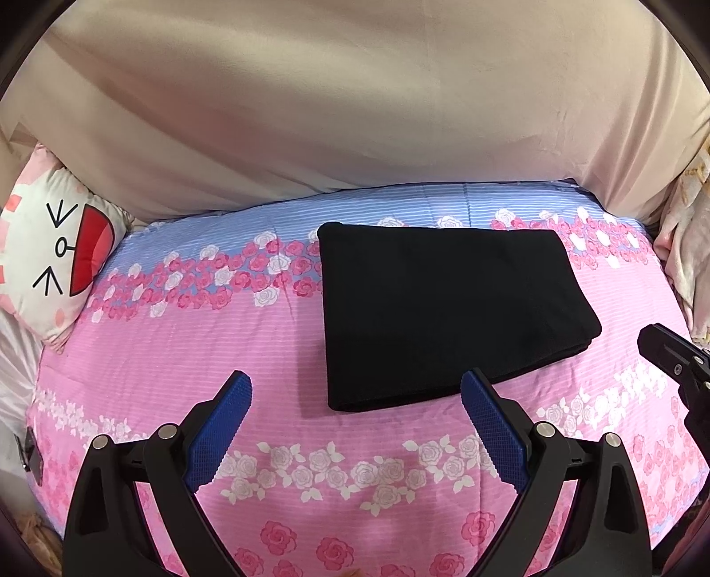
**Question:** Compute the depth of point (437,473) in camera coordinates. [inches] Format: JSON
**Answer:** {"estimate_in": 8.3}

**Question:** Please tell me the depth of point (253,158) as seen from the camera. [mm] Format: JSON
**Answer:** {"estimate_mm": 345}

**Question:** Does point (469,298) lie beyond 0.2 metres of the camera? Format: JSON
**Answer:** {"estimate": true}

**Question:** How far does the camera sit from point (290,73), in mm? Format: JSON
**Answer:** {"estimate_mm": 218}

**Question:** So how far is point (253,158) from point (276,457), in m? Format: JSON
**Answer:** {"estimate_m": 0.384}

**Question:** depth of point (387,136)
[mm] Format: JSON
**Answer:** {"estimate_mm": 309}

